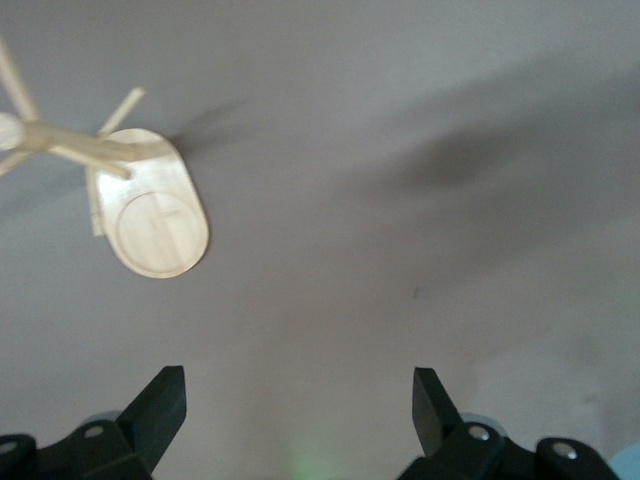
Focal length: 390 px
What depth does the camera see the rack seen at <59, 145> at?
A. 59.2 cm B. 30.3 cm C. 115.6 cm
B.
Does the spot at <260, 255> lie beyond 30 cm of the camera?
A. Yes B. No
A.
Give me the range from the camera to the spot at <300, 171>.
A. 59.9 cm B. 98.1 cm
A.
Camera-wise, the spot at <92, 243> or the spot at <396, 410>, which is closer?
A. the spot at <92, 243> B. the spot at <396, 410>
A.
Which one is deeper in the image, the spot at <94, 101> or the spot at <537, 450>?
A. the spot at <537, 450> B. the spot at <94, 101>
B.
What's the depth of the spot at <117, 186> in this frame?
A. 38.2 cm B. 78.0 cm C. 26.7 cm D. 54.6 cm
D.
